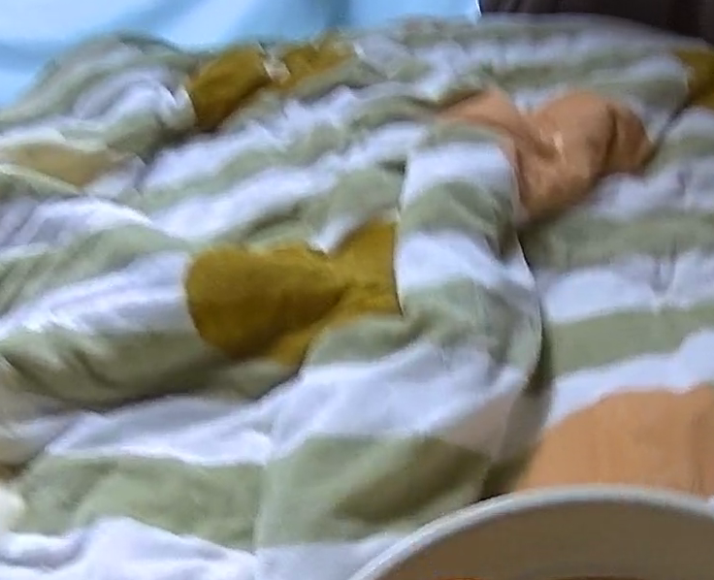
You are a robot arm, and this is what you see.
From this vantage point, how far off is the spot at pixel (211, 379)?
~54.2 cm
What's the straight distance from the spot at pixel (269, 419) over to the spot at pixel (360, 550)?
~15.5 cm
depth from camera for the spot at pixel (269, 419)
~50.4 cm
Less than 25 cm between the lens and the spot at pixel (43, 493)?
no
